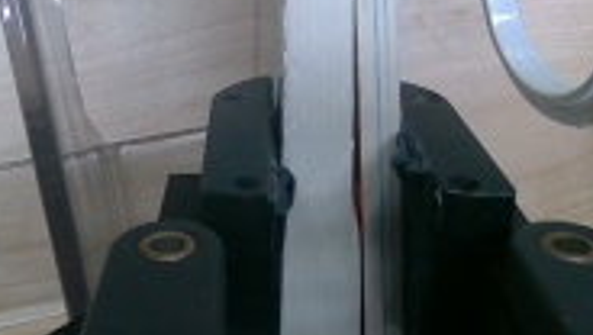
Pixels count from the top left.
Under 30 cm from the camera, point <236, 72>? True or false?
True.
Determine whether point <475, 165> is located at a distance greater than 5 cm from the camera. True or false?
True.
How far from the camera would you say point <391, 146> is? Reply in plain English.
Looking through the camera, point <391, 146> is about 9.4 cm away.
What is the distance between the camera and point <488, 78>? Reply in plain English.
Seen from the camera, point <488, 78> lies at a depth of 23.0 cm.
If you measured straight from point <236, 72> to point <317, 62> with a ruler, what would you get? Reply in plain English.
A straight line from point <236, 72> to point <317, 62> would be 12.3 cm long.
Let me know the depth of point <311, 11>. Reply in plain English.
From the lens, point <311, 11> is about 9.5 cm away.
